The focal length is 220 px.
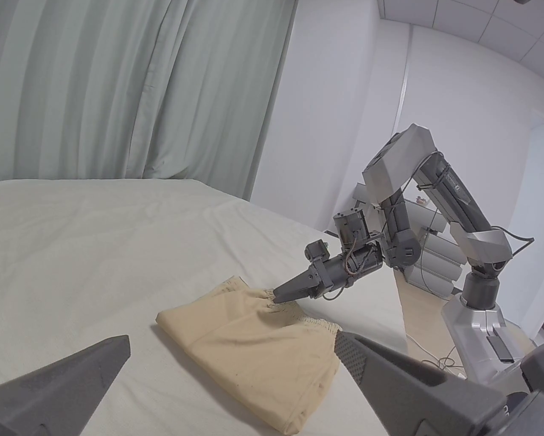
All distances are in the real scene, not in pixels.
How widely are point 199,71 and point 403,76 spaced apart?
235.6 cm

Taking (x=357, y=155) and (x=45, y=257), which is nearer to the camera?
(x=45, y=257)

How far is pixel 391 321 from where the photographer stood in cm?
53.3

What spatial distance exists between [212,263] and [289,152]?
1.829 meters

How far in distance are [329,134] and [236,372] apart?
212.5 centimetres

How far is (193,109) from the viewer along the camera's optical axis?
136.7cm

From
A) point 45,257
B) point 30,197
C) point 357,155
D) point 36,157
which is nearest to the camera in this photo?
point 45,257

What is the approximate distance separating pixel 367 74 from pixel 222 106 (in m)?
1.689

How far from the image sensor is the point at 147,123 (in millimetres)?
1095

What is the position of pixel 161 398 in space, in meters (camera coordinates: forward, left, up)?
(0.188, 0.120, -0.213)

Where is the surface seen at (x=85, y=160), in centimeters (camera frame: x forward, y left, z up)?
(86.6, 94.7, 31.6)

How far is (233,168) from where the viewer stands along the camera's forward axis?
80.47 inches

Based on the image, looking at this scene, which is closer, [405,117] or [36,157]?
[36,157]

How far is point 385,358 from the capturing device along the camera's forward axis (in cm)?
7.3

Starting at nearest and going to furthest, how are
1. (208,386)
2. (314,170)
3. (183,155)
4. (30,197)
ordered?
(208,386) → (30,197) → (183,155) → (314,170)

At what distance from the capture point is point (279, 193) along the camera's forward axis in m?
2.253

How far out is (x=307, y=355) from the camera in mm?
297

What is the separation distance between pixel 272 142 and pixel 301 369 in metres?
2.157

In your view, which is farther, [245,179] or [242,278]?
[245,179]

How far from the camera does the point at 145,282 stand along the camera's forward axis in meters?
0.367

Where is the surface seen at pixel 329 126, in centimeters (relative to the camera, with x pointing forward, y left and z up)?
(201.6, -56.3, 85.4)

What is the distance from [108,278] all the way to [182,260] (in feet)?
0.602

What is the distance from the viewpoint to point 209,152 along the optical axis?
1.691m
